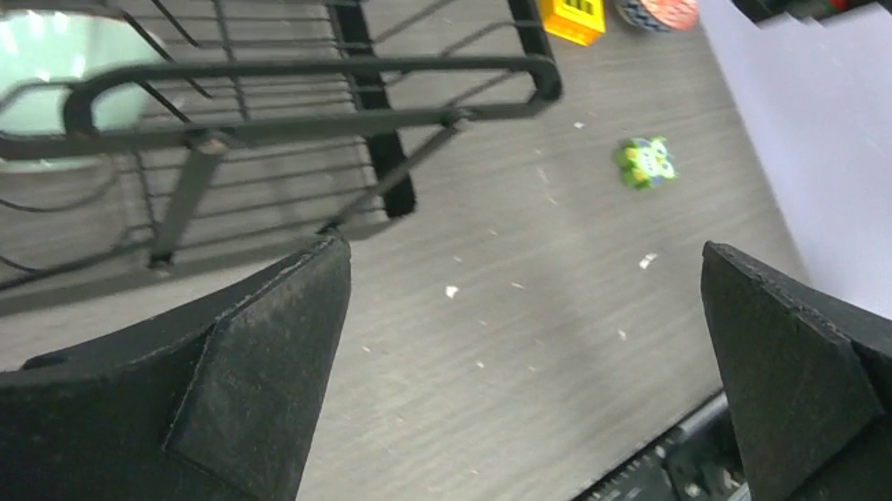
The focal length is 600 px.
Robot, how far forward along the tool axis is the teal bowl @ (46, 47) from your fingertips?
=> 13.7 cm.
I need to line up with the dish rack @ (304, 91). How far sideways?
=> 17.5 cm left.
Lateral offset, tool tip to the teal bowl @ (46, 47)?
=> 22.1 cm left.
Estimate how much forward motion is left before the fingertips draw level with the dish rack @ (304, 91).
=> 26.6 cm.
